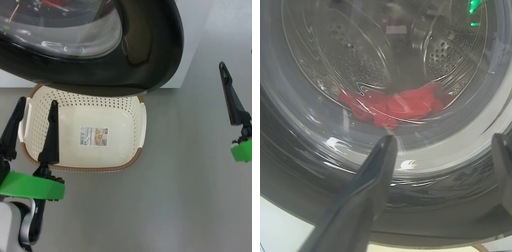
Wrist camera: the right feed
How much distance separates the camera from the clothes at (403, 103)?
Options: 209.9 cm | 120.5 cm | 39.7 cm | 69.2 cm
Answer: 39.7 cm
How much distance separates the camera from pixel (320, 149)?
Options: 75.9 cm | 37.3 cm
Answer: 37.3 cm
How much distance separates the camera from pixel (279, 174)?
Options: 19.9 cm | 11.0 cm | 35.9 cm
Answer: 35.9 cm
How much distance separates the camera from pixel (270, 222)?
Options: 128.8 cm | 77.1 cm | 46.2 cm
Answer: 46.2 cm
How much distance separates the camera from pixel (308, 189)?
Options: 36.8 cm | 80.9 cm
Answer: 36.8 cm
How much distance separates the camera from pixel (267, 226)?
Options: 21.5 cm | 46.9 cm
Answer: 46.9 cm
